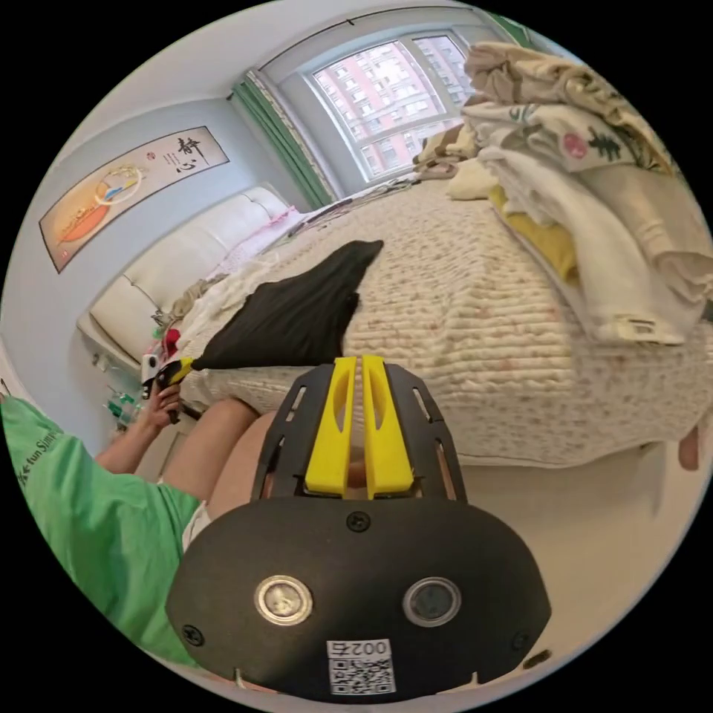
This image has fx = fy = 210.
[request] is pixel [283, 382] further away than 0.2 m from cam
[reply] yes
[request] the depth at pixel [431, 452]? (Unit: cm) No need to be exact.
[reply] around 7 cm
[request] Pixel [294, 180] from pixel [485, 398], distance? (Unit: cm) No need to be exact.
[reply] around 372 cm
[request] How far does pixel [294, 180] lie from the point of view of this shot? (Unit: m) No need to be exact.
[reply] around 2.37 m
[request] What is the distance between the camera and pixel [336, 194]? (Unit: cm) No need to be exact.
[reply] around 248 cm
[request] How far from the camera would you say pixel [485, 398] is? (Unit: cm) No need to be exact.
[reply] around 20 cm
